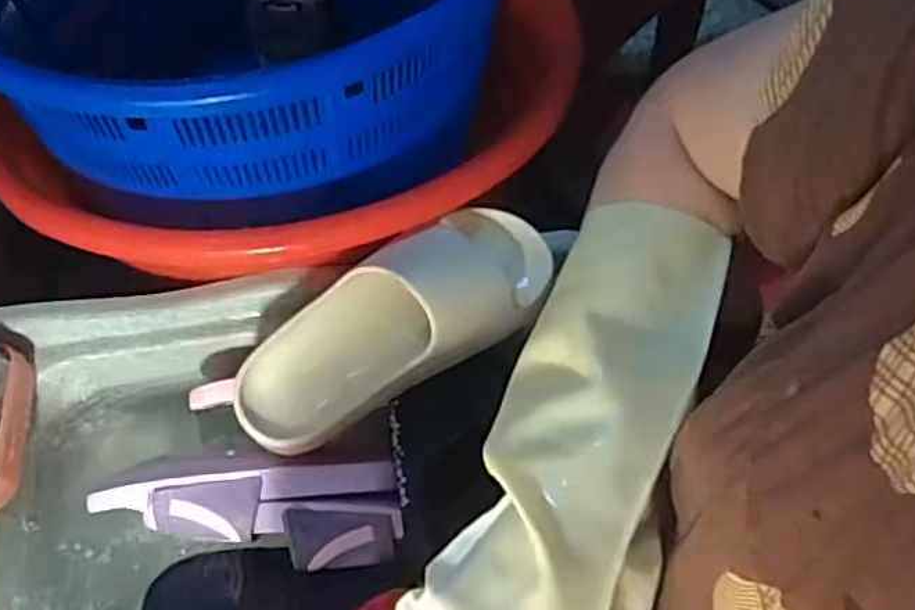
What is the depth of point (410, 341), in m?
0.55
